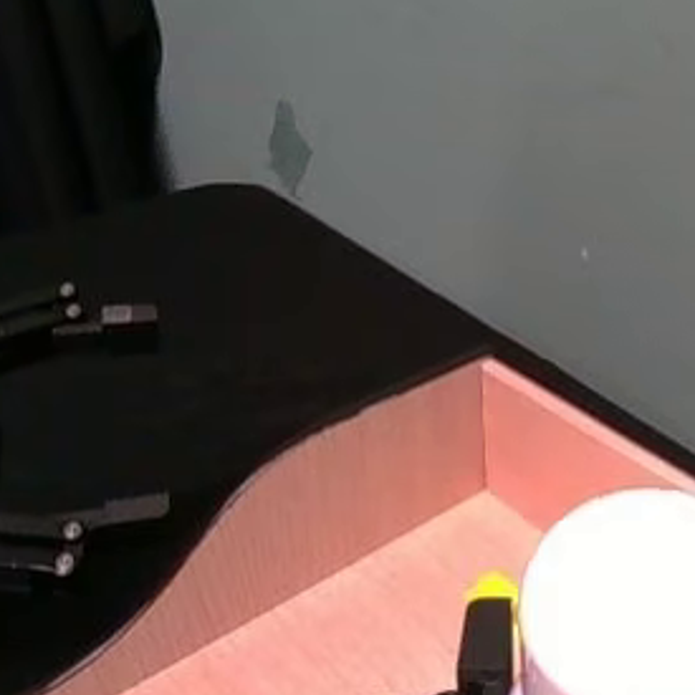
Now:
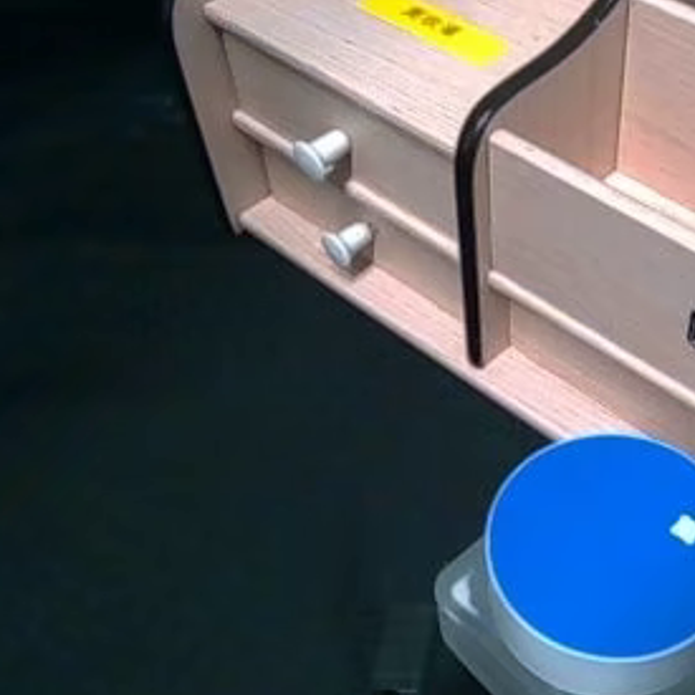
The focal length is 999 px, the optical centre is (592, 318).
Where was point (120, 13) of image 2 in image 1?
[35, 604]
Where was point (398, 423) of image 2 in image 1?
out of view
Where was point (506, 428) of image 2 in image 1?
out of view
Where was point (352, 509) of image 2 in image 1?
out of view
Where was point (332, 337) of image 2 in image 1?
out of view
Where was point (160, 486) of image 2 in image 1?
out of view
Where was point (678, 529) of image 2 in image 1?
out of view
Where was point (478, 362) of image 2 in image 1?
out of view
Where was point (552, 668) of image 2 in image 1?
out of view
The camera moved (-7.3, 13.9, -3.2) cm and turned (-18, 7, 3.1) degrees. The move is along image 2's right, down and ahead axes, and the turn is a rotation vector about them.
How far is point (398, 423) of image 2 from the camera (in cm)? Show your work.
Match in image 1: out of view, so can't triangulate
Depth ≈ 29.1 cm
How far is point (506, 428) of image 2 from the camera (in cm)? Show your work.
Match in image 1: out of view, so can't triangulate
Depth ≈ 29.1 cm
